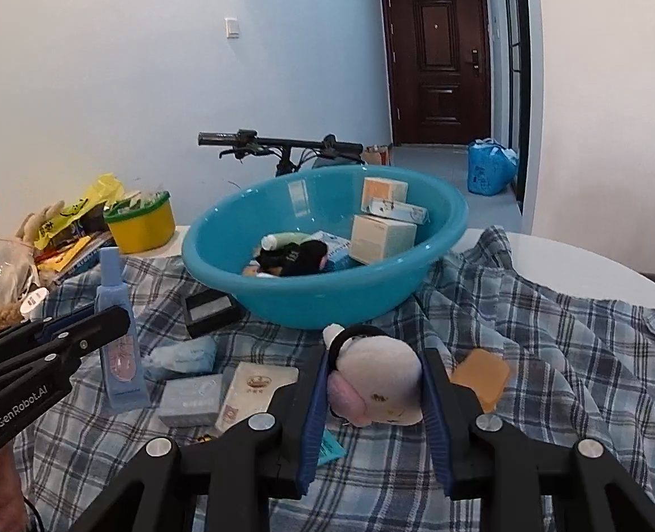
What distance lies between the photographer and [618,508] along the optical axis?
0.122 feet

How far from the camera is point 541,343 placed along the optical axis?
272mm

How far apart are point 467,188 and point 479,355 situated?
8.644 feet

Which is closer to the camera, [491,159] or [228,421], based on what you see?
[228,421]

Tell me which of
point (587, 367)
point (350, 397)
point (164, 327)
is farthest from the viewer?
point (164, 327)

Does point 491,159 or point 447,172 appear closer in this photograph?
point 491,159

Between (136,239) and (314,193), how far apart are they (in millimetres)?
364

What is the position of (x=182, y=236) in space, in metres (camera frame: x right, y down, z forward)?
(-0.294, -0.059, 0.657)

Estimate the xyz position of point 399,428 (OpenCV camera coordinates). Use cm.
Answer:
(5.3, 12.7, 24.5)

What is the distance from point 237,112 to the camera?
1.340 metres

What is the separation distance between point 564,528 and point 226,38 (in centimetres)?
156.5

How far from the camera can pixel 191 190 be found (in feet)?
3.824

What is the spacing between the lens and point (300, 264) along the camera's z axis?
0.422m

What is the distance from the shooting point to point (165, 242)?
641 mm

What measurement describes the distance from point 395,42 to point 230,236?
12.827 ft

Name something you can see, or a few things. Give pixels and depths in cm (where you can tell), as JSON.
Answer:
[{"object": "plaid cloth", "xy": [569, 353], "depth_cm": 26.8}, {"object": "basin", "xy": [315, 303]}]

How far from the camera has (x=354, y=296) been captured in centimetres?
31.5

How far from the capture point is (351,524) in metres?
0.185
